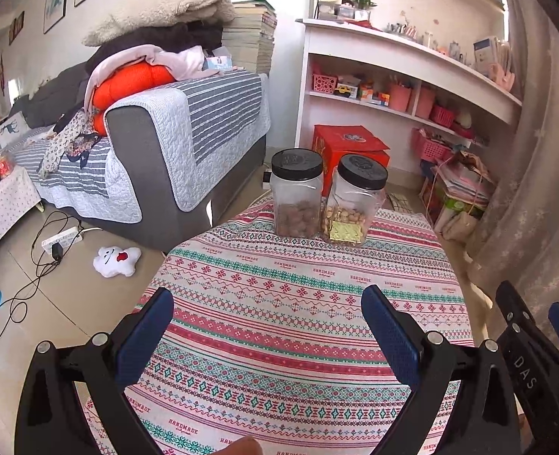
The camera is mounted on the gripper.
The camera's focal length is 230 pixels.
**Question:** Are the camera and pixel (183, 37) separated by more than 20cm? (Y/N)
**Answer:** Y

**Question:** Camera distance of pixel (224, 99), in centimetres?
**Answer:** 59.1cm

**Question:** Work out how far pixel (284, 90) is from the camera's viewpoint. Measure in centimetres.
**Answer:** 100.5cm

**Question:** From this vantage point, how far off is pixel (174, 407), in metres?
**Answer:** 0.209m

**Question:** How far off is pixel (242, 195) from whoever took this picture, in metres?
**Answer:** 1.000m

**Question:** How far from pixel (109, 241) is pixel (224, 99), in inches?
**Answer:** 26.2in

